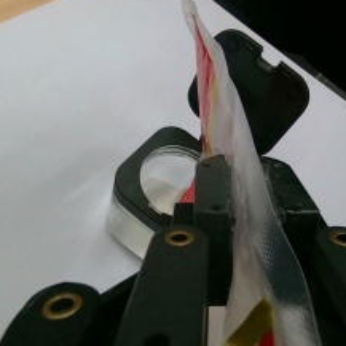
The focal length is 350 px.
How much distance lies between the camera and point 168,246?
2.93 inches

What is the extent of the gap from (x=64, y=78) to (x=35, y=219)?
15.0cm

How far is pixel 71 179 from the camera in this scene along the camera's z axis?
30.8 centimetres

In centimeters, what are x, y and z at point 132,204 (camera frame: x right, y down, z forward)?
(-2.5, 2.0, 22.3)

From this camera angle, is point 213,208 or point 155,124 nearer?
point 213,208

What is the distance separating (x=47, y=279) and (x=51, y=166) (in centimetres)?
9.7

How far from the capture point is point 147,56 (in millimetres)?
400

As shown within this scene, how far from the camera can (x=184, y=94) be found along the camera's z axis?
1.267 ft

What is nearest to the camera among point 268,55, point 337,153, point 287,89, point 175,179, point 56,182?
point 287,89

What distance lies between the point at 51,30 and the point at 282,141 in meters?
0.279

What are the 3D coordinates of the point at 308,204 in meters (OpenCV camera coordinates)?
(0.034, 0.008, 0.085)

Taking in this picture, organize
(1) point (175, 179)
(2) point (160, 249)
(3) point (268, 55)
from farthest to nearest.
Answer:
(3) point (268, 55) > (1) point (175, 179) > (2) point (160, 249)

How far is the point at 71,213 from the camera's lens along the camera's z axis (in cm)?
29.4

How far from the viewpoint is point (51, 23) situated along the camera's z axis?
0.390 metres

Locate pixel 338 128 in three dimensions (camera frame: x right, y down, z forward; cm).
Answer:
(21.1, -5.7, 42.2)

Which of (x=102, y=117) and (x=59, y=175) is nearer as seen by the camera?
(x=59, y=175)

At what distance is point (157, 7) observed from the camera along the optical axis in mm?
444

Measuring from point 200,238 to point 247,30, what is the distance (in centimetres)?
45.8

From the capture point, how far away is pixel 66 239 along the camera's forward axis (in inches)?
11.13

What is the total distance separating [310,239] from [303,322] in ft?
0.077

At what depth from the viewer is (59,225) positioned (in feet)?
0.942

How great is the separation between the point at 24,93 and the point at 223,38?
214 millimetres

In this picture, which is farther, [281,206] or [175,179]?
[175,179]
